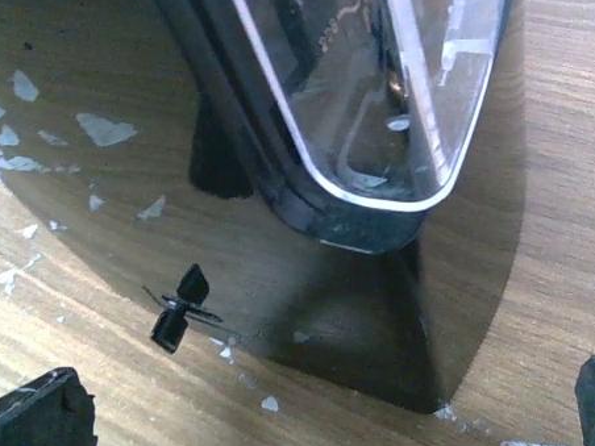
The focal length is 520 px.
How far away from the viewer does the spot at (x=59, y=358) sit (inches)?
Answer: Estimated at 5.6 inches.
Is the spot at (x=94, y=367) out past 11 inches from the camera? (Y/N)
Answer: N.
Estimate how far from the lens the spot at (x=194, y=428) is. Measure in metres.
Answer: About 0.125 metres.
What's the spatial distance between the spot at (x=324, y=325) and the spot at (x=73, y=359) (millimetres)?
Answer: 84 millimetres
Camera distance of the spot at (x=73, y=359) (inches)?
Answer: Maybe 5.6 inches.
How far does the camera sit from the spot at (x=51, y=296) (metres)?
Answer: About 0.154 metres from the camera.
